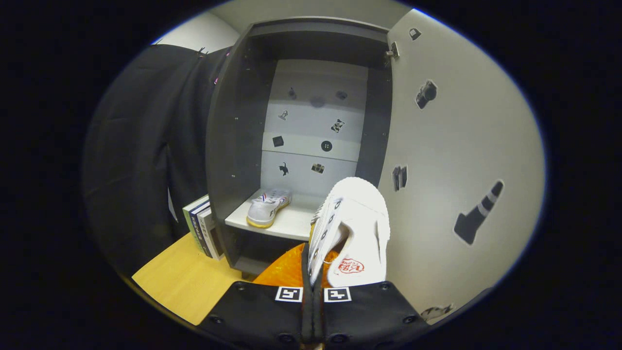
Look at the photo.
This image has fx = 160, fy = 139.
range to point (340,150) = 55 centimeters
point (219,216) compared to point (318,148), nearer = Point (219,216)
point (218,231) distance to camera = 33 centimeters
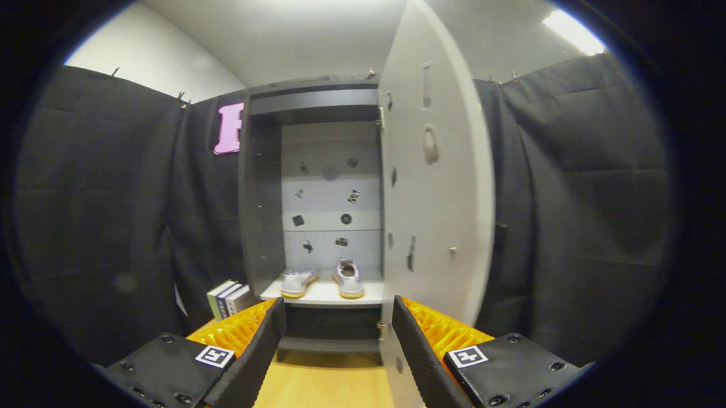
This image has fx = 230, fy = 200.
range to point (256,174) = 58 centimeters
point (373,336) compared to point (271,205), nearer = Point (373,336)
point (185,240) distance to camera = 82 centimeters
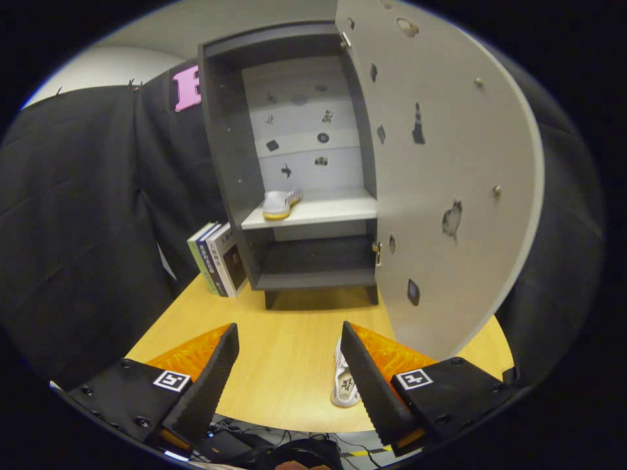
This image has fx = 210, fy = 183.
range to point (234,118) = 49 centimeters
point (148,203) compared to point (319,143), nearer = Point (319,143)
point (333,399) distance to camera = 30 centimeters
